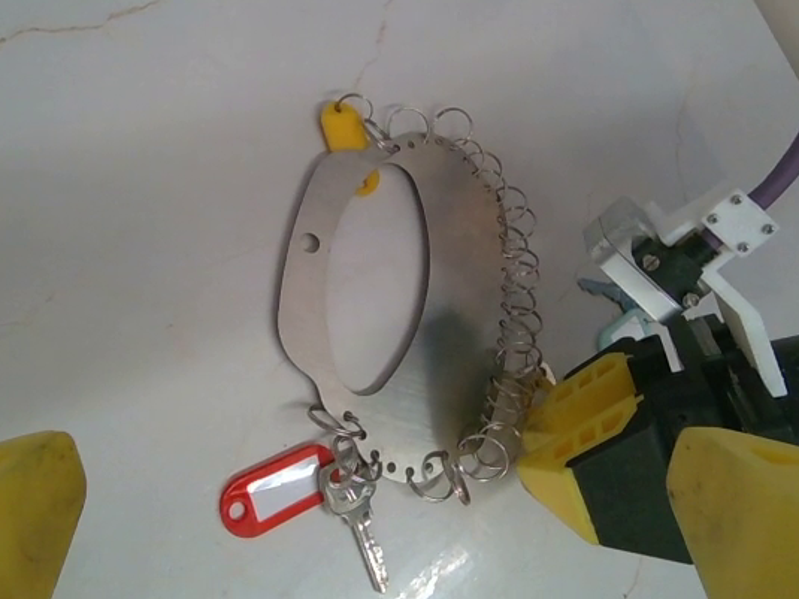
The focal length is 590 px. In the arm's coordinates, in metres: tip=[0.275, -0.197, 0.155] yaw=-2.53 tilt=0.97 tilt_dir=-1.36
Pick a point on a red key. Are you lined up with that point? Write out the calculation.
Red key: at (278, 499)
Spot straight below the gripper: (180, 484)
Offset right in the picture ≈ 0.038 m
Offset up in the picture ≈ -0.006 m
Picture right, in the arm's axes = (cos(yaw), sin(yaw)) = (cos(-2.53), sin(-2.53)) = (-0.819, -0.574)
Picture up, in the arm's axes = (-sin(yaw), cos(yaw)) = (0.574, -0.819)
Move = offset right × picture right + offset up × picture up = 0.038 × (-0.819, -0.574) + (-0.006) × (0.574, -0.819) = (-0.035, -0.017) m
Goal = tip + move = (0.275, -0.197) + (-0.035, -0.017) = (0.240, -0.214) m
Distance to move = √((-0.035)² + (-0.017)²) = 0.039 m
Lined up (within 0.02 m)? 0.039 ≥ 0.02, so no
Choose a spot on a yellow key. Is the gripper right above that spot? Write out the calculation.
Yellow key: at (342, 127)
Spot straight below the gripper: (180, 484)
Offset right in the picture ≈ 0.057 m
Offset up in the picture ≈ 0.160 m
Picture right, in the arm's axes = (cos(yaw), sin(yaw)) = (cos(-2.53), sin(-2.53)) = (-0.819, -0.574)
Picture up, in the arm's axes = (-sin(yaw), cos(yaw)) = (0.574, -0.819)
Move = offset right × picture right + offset up × picture up = 0.057 × (-0.819, -0.574) + 0.160 × (0.574, -0.819) = (0.045, -0.164) m
Goal = tip + move = (0.275, -0.197) + (0.045, -0.164) = (0.320, -0.361) m
Distance to move = √(0.045² + (-0.164)²) = 0.170 m
Lined up (within 0.02 m)? 0.170 ≥ 0.02, so no
